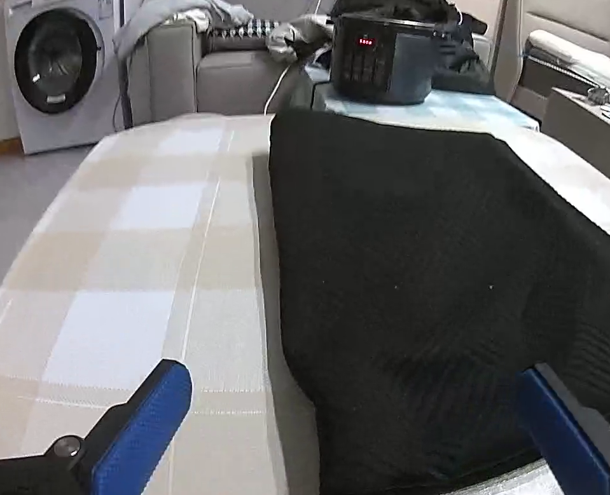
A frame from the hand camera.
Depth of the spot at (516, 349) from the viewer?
0.210 meters.

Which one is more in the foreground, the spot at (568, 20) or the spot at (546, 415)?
The spot at (546, 415).

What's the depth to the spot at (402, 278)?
0.259 meters.

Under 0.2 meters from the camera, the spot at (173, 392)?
Yes.

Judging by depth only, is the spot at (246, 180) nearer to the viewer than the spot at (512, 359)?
No.

